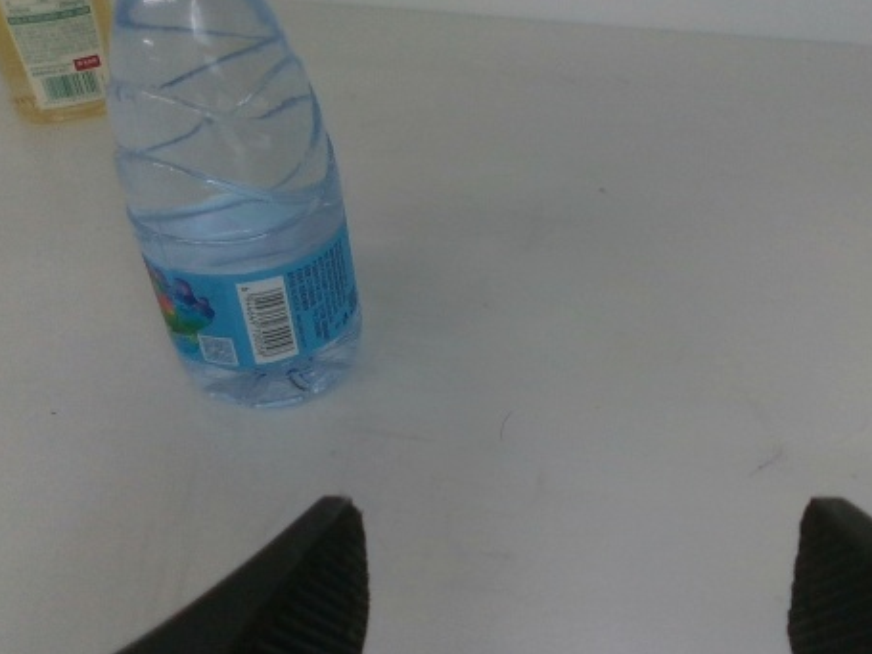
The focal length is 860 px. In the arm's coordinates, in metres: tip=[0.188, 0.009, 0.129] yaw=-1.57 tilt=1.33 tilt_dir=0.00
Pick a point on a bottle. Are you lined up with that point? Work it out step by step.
Bottle: pixel (223, 144)
Going straight down, the gripper lands: below the picture
Offset right in the picture ≈ -0.093 m
Offset up in the picture ≈ 0.143 m
Picture right, in the arm's axes = (cos(yaw), sin(yaw)) = (cos(-1.57), sin(-1.57)) = (0.001, -1.000)
Picture up, in the arm's axes = (-sin(yaw), cos(yaw)) = (1.000, 0.001)
Move = offset right × picture right + offset up × picture up = -0.093 × (0.001, -1.000) + 0.143 × (1.000, 0.001) = (0.143, 0.093) m
Goal = tip + move = (0.188, 0.009) + (0.143, 0.093) = (0.331, 0.102) m
Length of the move = √(0.143² + 0.093²) = 0.171 m
Lined up (within 0.02 m)? 0.171 ≥ 0.02, so no
